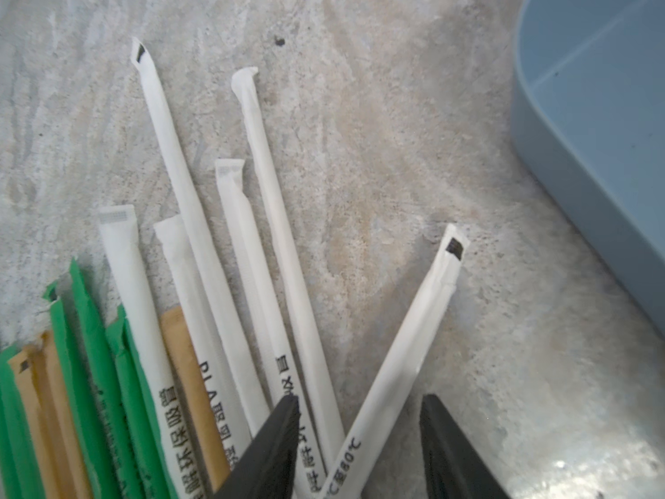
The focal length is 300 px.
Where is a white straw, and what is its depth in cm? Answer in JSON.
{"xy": [350, 468], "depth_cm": 10.2}
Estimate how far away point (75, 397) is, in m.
0.127
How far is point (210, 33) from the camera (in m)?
0.148
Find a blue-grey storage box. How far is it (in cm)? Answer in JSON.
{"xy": [654, 109], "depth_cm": 9.7}
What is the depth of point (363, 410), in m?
0.104
